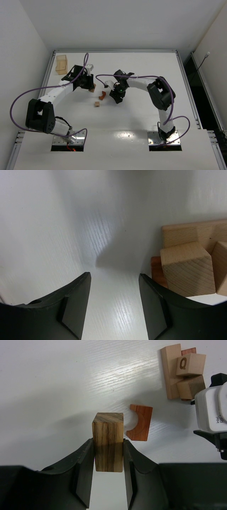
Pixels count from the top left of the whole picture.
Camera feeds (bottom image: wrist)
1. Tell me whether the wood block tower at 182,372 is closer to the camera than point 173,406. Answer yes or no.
yes
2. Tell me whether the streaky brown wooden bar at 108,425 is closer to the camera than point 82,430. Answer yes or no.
yes
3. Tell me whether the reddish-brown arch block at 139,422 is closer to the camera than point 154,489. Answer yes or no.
no
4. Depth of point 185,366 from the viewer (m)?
0.220 m
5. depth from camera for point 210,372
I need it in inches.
10.8 in
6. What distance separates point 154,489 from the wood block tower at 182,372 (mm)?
236 mm
